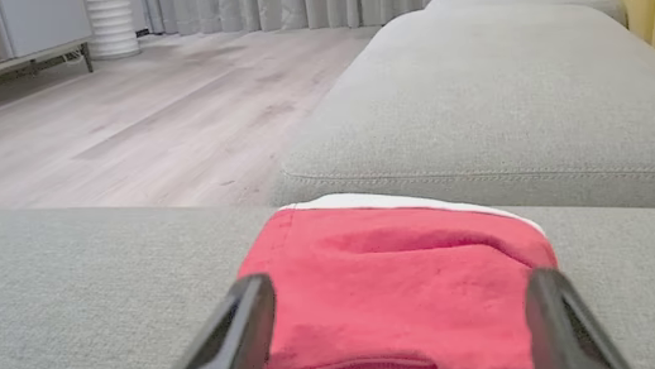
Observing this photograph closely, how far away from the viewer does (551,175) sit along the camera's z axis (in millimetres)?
602

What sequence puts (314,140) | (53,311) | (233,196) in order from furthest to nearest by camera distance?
(233,196) → (314,140) → (53,311)

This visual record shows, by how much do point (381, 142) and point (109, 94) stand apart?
226.0 cm

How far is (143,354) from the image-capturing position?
0.307 metres

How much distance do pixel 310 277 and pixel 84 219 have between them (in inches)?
11.91

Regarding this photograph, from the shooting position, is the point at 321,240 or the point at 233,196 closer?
the point at 321,240

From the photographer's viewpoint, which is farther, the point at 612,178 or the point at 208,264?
the point at 612,178

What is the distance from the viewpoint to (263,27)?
396.4 centimetres

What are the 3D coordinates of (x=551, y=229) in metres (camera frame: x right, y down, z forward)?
(0.148, 0.029, 0.399)

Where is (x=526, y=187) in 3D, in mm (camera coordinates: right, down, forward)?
(198, 3, 606)

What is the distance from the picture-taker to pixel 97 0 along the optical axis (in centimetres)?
332.0

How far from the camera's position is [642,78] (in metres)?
0.780

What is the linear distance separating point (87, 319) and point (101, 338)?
24 millimetres

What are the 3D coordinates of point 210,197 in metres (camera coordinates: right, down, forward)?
(-0.275, 0.035, 1.524)

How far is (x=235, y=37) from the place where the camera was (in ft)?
12.457

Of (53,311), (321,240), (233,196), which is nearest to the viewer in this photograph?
(321,240)

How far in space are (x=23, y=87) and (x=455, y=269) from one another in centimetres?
308.1

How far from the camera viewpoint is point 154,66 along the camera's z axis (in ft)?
10.378

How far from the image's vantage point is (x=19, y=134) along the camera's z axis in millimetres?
2229

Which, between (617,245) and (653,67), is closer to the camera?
(617,245)

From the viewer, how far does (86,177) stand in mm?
1762

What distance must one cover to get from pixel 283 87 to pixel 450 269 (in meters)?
2.310

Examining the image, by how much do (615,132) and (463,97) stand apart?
0.613 ft
